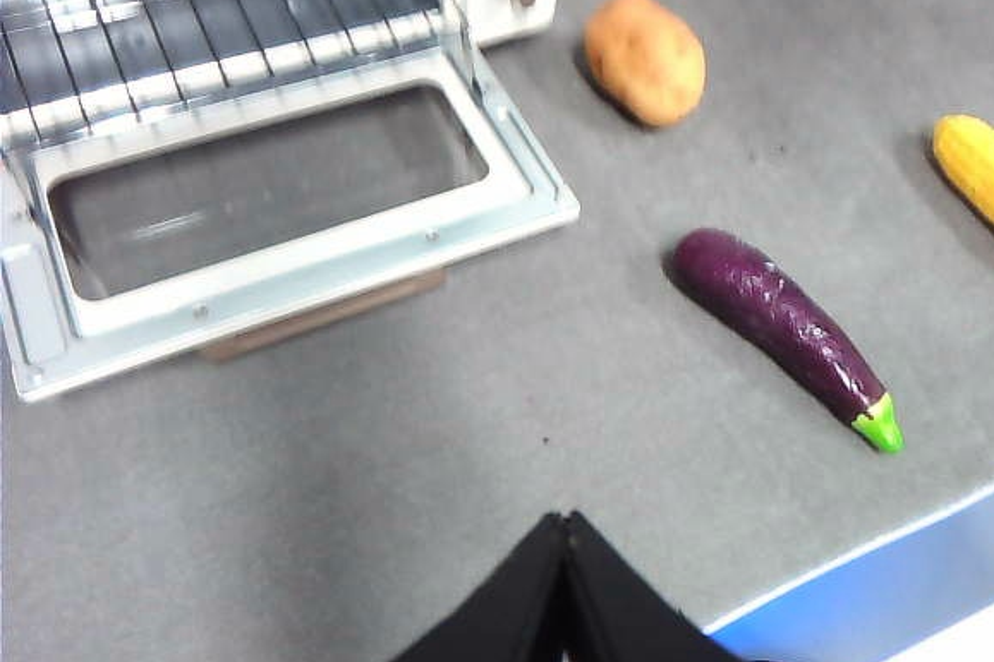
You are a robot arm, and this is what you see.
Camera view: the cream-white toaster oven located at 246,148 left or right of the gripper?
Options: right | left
left
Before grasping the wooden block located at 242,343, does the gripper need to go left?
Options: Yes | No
Yes
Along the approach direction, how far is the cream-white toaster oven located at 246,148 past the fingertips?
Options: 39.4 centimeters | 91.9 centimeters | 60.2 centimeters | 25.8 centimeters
39.4 centimeters
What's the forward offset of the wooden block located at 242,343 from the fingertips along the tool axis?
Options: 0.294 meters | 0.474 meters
0.294 meters
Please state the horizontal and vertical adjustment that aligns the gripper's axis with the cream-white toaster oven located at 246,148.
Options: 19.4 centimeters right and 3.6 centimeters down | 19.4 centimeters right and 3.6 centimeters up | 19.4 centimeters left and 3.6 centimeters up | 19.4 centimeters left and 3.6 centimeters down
19.4 centimeters left and 3.6 centimeters up
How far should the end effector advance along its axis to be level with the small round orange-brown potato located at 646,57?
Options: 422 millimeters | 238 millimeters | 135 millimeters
422 millimeters
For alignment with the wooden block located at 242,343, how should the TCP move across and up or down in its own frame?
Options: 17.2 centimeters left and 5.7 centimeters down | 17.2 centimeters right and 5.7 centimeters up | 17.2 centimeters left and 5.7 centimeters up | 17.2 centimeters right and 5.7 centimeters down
17.2 centimeters left and 5.7 centimeters down
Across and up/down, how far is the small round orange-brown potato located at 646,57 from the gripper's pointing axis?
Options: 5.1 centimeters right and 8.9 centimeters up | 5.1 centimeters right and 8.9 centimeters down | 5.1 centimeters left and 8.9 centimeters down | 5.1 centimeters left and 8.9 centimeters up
5.1 centimeters right and 8.9 centimeters up
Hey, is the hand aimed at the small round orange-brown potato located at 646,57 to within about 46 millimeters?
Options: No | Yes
No
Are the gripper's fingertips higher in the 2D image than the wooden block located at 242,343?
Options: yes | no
no
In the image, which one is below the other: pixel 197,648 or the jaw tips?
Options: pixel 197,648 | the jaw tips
pixel 197,648
